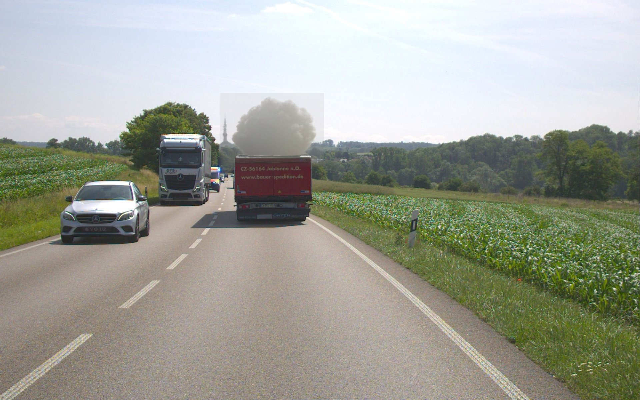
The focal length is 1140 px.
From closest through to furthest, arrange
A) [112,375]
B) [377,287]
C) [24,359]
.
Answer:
[112,375], [24,359], [377,287]

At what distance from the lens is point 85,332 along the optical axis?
1133 centimetres

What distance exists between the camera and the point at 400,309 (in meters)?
13.4

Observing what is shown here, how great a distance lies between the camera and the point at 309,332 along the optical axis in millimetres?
11338

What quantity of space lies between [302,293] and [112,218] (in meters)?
13.1

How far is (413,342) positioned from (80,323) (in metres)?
3.66

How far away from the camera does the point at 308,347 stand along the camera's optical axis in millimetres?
10364

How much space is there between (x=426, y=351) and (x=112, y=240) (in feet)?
60.0

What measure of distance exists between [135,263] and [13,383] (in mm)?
11889

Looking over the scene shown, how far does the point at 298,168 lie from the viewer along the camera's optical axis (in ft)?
121

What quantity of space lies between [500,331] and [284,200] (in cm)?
3224

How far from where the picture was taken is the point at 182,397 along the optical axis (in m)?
8.07

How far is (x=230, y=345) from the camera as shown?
10.5 m

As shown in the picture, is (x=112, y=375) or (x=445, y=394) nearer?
(x=445, y=394)

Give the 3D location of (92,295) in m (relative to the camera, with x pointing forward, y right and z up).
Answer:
(14.83, -2.92, -1.29)

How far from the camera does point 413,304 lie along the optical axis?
13949 mm

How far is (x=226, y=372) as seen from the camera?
29.5 ft

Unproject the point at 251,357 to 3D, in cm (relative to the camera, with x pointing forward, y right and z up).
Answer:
(972, -57, -137)

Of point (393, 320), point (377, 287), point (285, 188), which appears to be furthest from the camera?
point (285, 188)

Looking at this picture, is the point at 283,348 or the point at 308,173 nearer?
the point at 283,348

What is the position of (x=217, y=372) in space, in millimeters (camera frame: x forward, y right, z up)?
(8928, -784, -1370)

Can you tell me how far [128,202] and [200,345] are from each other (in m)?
18.4
